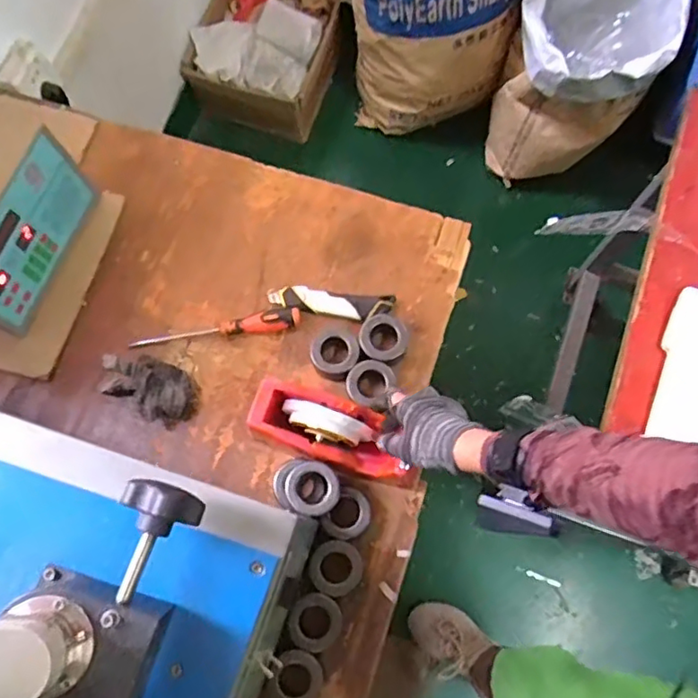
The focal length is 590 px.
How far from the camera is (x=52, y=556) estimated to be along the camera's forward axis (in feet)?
1.664

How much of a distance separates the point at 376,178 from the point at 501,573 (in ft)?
3.443

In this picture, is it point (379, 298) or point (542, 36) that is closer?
point (379, 298)

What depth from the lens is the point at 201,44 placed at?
1.465 meters

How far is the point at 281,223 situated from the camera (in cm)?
82.3

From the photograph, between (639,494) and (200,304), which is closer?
(639,494)

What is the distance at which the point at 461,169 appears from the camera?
154.8cm

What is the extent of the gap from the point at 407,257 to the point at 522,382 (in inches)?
26.77

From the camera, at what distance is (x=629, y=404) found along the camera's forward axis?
0.708 meters

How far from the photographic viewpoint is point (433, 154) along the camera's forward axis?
1562 mm

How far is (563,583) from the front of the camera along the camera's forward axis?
127.0 centimetres

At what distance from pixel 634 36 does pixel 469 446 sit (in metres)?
1.169

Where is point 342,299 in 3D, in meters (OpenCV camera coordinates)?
(-0.009, -0.064, 0.775)

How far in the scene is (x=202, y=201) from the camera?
0.824 meters

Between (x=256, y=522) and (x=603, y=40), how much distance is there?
130.4 cm

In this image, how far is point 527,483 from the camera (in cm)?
48.3

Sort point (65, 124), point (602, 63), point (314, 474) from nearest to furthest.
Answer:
point (314, 474), point (65, 124), point (602, 63)

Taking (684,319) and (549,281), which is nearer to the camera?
(684,319)

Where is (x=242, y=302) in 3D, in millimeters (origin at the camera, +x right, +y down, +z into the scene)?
(-141, -61, 794)

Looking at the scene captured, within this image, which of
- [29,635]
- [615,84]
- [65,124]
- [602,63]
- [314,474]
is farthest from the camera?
[602,63]

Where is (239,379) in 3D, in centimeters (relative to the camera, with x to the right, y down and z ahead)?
(-14.1, 4.1, 76.8)

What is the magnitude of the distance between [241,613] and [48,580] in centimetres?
16.4

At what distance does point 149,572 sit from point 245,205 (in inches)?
20.05
